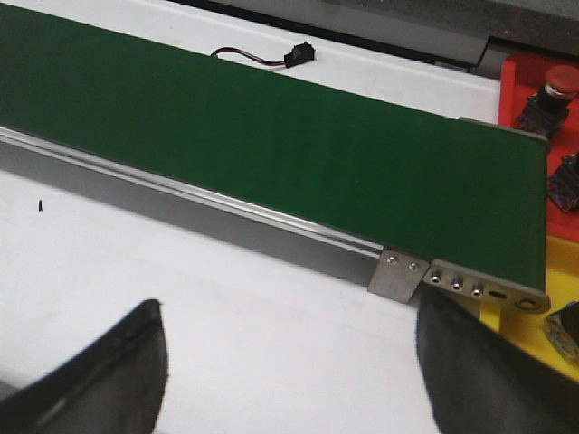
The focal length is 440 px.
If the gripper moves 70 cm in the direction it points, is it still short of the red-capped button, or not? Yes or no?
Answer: no
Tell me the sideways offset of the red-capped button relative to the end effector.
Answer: 25.1 cm right
